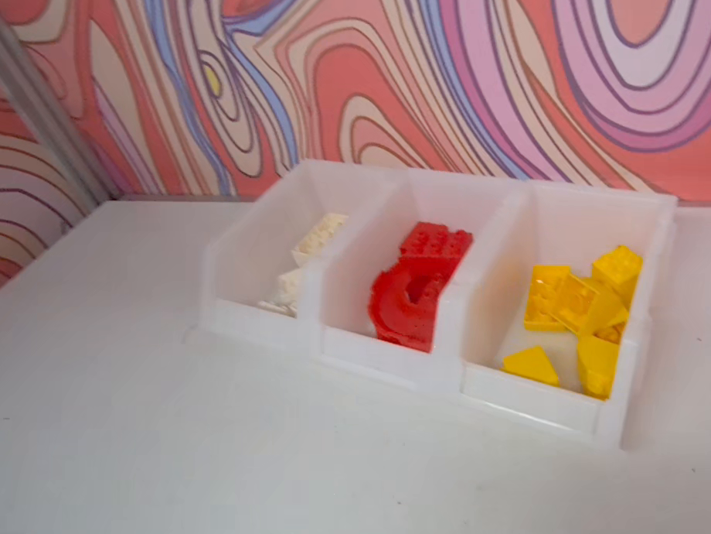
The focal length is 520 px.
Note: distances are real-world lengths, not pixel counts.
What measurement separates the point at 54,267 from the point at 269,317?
40.5cm

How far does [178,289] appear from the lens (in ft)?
2.04

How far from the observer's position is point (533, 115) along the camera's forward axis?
0.51 metres

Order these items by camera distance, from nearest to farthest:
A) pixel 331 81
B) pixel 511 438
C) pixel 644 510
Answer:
pixel 644 510 → pixel 511 438 → pixel 331 81

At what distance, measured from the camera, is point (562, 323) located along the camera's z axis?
36.5cm

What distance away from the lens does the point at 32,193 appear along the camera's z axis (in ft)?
2.70

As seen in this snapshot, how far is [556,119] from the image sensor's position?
505mm

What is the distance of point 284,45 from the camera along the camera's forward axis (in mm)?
613

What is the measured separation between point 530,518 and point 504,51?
15.52 inches

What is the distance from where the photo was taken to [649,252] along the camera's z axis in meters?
0.32

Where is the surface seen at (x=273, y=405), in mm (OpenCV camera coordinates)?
(-60, 106, 444)

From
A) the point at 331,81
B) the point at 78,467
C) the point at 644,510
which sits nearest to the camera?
the point at 644,510

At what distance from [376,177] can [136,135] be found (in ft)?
1.41

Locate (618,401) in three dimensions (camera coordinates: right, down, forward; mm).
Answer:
(153, 73, 273)

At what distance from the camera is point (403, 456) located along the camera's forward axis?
0.36 m

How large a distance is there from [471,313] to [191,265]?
400mm

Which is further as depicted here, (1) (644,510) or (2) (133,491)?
(2) (133,491)

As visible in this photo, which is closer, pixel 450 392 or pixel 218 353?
pixel 450 392

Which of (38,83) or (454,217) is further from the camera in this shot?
(38,83)

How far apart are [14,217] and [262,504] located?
1.954ft

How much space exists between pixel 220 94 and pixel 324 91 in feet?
0.47

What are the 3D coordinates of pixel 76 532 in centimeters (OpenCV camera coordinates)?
(-18.9, 17.7, 41.7)

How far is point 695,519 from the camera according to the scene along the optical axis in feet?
0.85
